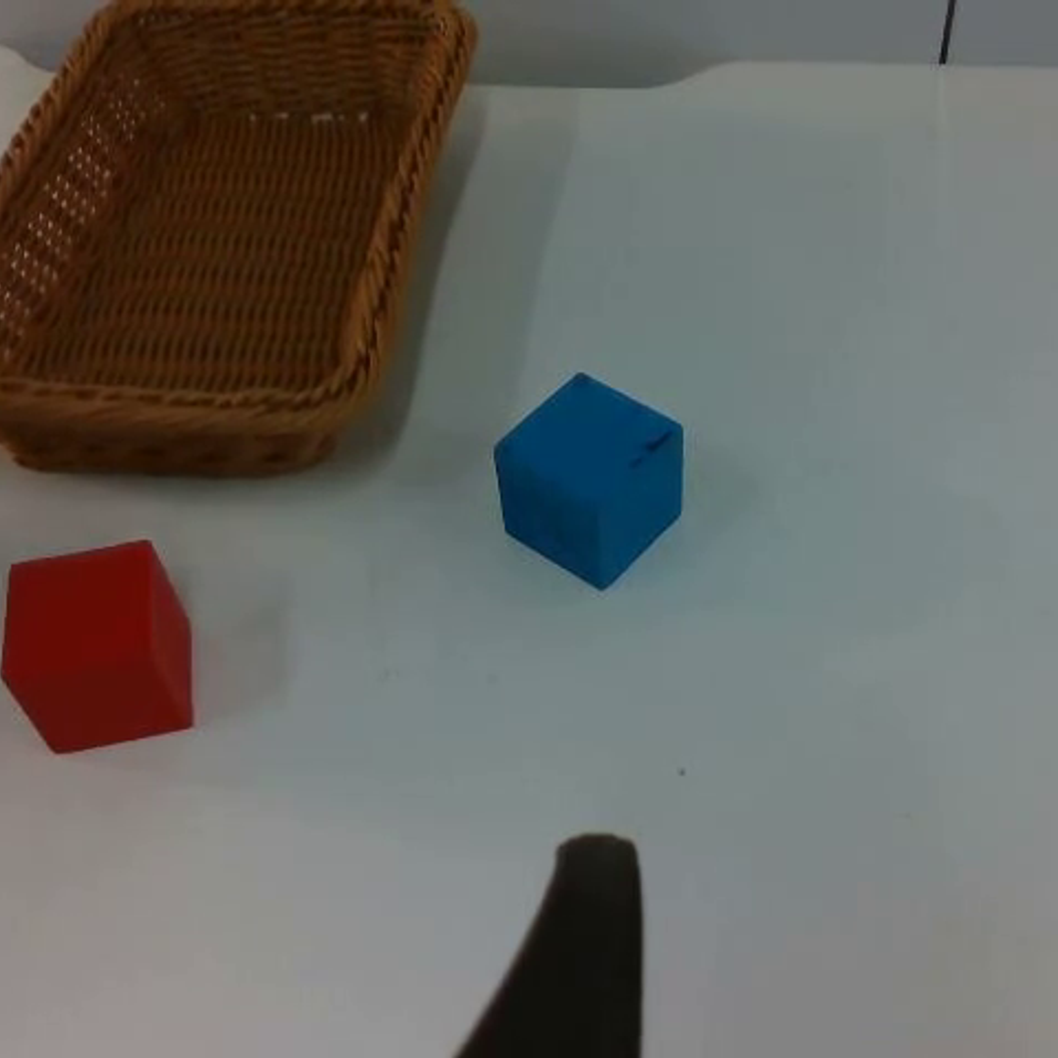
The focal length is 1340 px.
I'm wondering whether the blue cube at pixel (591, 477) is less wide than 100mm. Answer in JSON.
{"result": true}
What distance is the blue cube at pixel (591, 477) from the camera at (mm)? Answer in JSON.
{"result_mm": 468}
